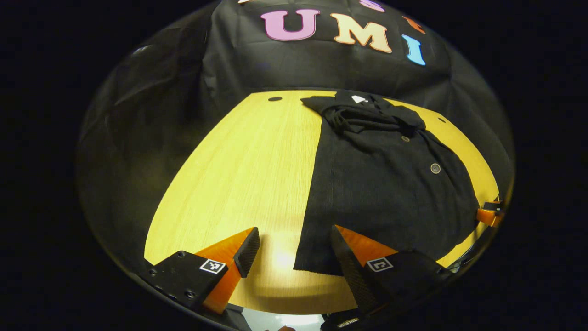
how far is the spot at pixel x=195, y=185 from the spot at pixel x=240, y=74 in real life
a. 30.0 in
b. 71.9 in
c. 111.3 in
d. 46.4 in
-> a. 30.0 in
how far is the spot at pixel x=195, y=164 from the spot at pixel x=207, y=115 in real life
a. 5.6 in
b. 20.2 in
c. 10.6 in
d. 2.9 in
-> b. 20.2 in
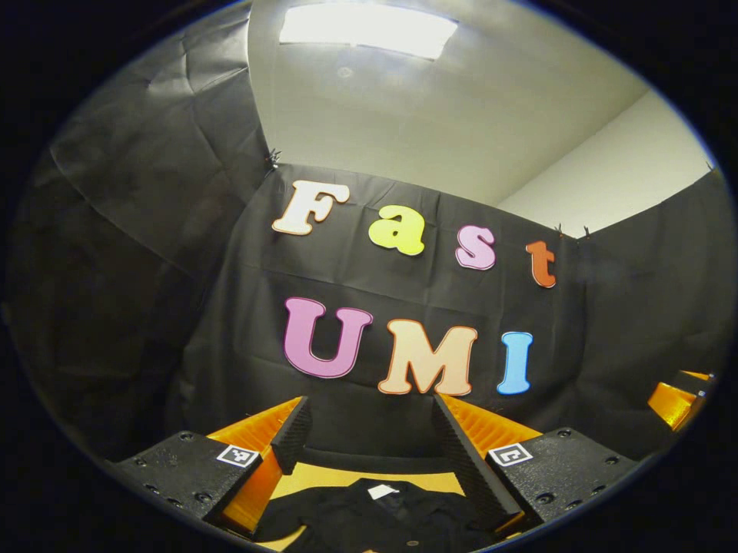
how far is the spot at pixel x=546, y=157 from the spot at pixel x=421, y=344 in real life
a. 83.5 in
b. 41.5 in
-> a. 83.5 in
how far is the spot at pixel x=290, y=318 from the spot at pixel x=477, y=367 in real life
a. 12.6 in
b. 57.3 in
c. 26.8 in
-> c. 26.8 in
